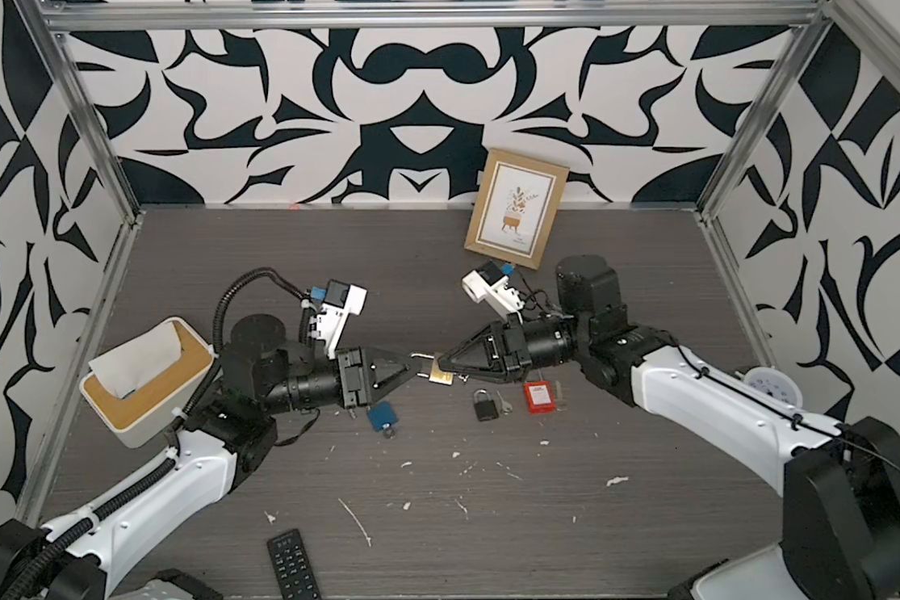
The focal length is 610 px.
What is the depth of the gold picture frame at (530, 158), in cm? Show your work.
Real size ~ 14.8 cm
Endpoints: (489, 147), (571, 168)
Size in pixels = sqrt((571 - 489)**2 + (168 - 147)**2) = 85 px
Distance = focal length * real size / size in pixels = 610 * 14.8 / 85 = 106.2 cm
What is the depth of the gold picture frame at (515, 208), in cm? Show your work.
Real size ~ 15.1 cm
Endpoints: (474, 197), (556, 218)
Size in pixels = sqrt((556 - 474)**2 + (218 - 197)**2) = 85 px
Distance = focal length * real size / size in pixels = 610 * 15.1 / 85 = 108.4 cm
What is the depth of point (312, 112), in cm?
112.5
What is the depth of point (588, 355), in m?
0.670
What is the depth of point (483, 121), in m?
1.139
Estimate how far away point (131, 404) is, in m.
0.911
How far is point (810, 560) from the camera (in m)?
0.466
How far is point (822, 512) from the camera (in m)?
0.441
